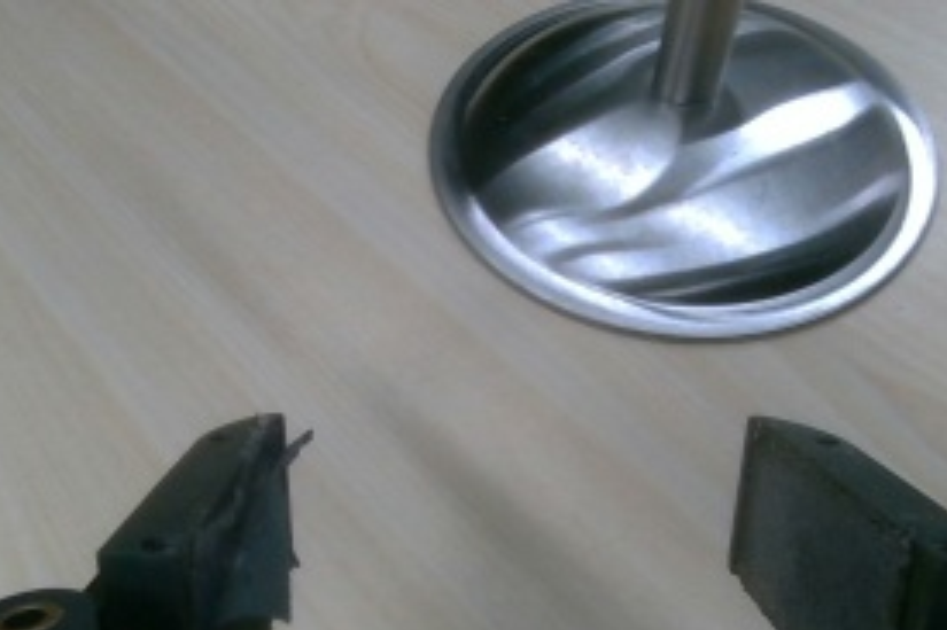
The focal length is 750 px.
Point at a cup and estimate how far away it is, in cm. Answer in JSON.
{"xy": [766, 242], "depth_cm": 20.2}
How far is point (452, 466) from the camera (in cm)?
18.1
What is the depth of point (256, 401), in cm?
19.2
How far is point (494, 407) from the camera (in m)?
0.188
